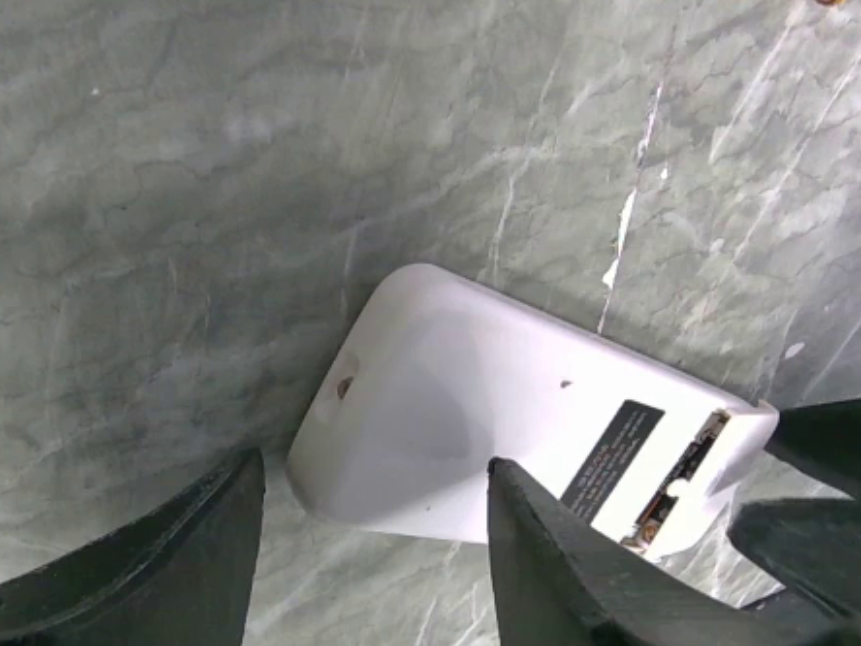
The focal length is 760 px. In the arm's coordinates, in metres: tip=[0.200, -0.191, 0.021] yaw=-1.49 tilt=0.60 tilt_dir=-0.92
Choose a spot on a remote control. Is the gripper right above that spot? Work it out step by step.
Remote control: at (464, 394)
Going straight down, the gripper lands at: (374, 471)
Gap right in the picture: about 0.016 m
Gap up in the picture: about 0.016 m
Picture right, in the arm's axes = (cos(yaw), sin(yaw)) = (cos(-1.49), sin(-1.49)) = (0.081, -0.997)
Picture up, in the arm's axes = (-sin(yaw), cos(yaw)) = (0.997, 0.081)
Move = gap right * picture right + gap up * picture up = 0.016 * (0.081, -0.997) + 0.016 * (0.997, 0.081) = (0.017, -0.015) m
Target = tip + move = (0.200, -0.191) + (0.017, -0.015) = (0.217, -0.206) m
Distance to move = sqrt(0.017^2 + (-0.015)^2) = 0.023 m
Lined up (within 0.02 m)? 0.023 >= 0.02, so no
